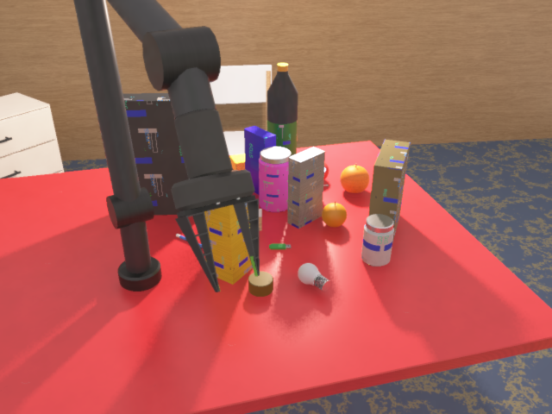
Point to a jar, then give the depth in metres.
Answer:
(273, 178), 1.308 metres

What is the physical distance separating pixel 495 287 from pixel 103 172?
111.0cm

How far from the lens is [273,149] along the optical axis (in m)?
1.335

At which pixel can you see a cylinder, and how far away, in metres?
[260, 284], 1.060 metres

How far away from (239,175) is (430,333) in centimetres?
54.9

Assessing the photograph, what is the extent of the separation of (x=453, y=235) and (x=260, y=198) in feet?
1.584

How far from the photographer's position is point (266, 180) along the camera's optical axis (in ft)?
4.326

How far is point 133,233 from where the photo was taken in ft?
3.380

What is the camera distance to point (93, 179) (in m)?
1.522

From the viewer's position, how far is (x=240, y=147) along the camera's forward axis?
2.939m

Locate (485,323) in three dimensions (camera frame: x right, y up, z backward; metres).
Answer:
(0.398, -0.221, -1.005)

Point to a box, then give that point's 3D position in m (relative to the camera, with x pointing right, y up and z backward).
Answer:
(389,180), at (0.247, 0.057, -1.149)

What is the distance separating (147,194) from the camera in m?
1.019

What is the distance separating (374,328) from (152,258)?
0.483 m

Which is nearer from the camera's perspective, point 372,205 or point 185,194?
point 185,194

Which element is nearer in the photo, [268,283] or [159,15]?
[159,15]

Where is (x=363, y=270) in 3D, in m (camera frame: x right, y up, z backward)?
(0.190, -0.138, -1.148)

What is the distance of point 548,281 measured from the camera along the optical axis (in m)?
2.641

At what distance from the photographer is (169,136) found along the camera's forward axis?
4.085 ft

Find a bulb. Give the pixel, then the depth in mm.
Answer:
(313,277), 1074 mm

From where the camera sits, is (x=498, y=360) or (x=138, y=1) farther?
(x=498, y=360)
